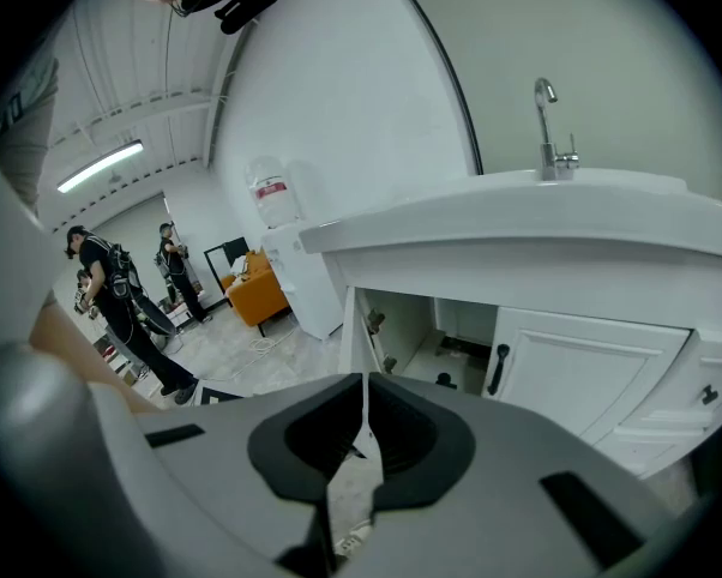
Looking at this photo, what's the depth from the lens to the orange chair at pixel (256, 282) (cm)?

151.8

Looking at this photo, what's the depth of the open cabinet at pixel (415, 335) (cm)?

70.7

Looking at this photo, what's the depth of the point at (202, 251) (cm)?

281.6

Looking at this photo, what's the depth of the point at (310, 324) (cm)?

134.4

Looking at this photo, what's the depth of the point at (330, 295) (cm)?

135.7

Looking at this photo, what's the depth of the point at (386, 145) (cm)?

61.6

